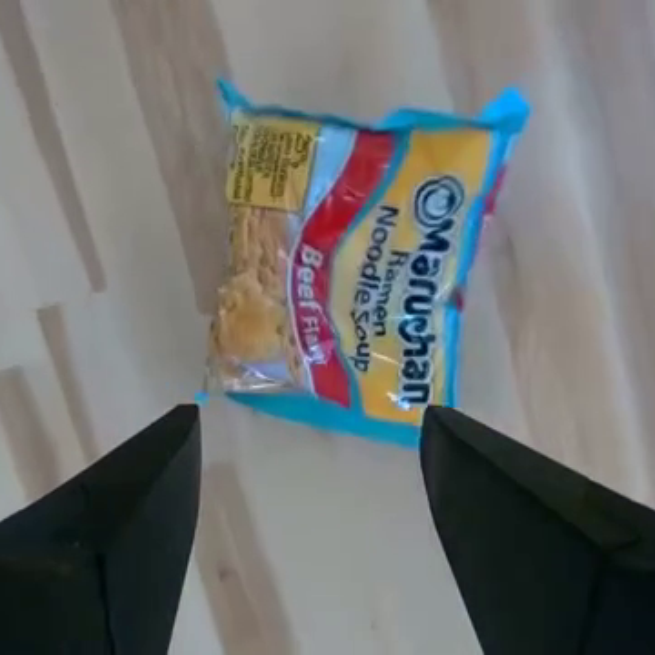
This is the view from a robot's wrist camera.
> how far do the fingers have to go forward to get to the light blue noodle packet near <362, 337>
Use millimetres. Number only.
123
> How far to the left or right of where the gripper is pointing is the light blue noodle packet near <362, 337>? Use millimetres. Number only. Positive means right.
+29
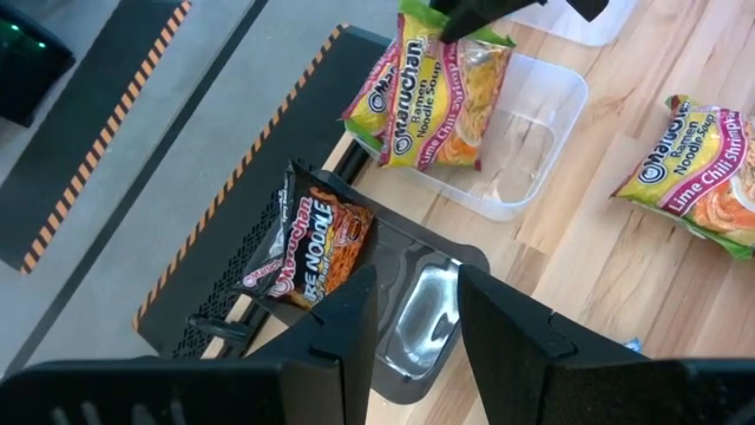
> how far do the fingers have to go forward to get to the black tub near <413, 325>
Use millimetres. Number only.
227
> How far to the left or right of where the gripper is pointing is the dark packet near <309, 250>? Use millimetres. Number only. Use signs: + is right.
-76
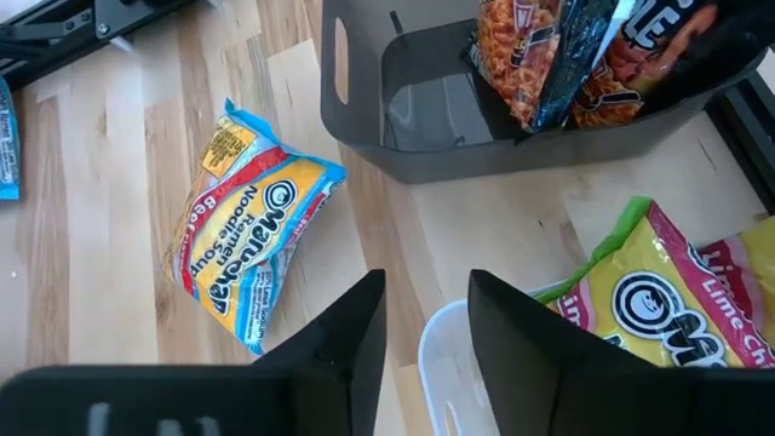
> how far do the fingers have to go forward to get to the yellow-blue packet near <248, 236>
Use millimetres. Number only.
127
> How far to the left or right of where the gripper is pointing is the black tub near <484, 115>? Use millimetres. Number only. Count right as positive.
+51
